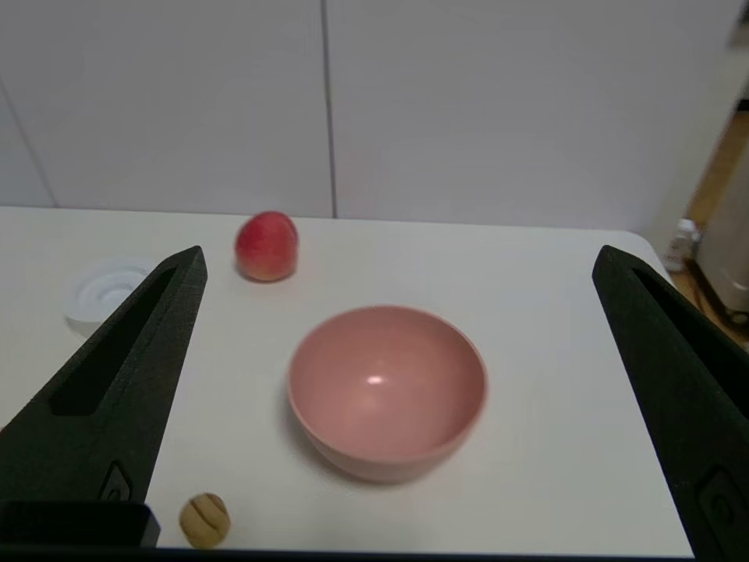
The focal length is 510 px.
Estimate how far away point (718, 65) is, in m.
0.51
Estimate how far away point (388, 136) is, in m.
0.60
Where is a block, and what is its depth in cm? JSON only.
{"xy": [204, 520], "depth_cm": 34.9}
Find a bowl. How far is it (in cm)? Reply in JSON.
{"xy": [388, 389], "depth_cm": 44.1}
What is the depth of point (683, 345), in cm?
8.5
